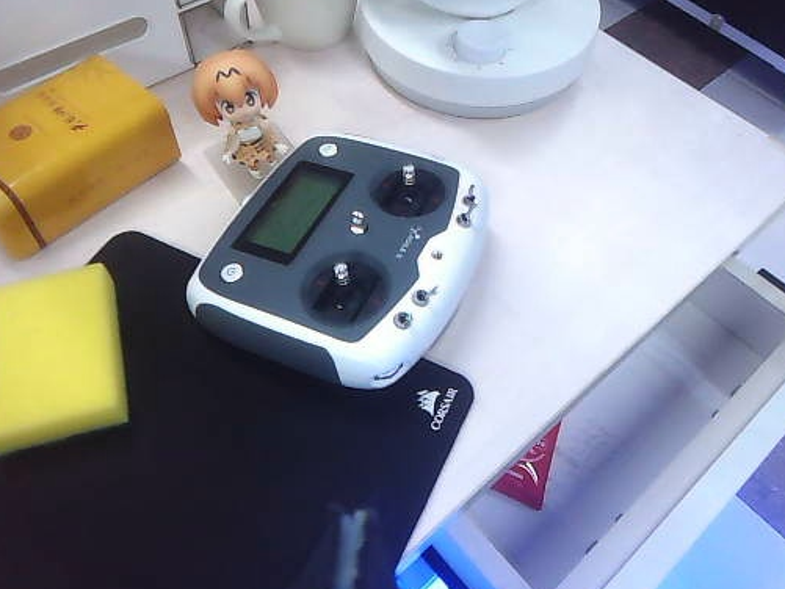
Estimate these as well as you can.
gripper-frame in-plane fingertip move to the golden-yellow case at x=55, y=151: Left: 232mm / down: 96mm
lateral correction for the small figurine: Left: 115mm
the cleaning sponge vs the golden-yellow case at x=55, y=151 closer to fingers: The cleaning sponge
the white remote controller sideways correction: Left: 45mm
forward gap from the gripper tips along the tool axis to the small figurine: 397mm
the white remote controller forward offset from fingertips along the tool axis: 310mm
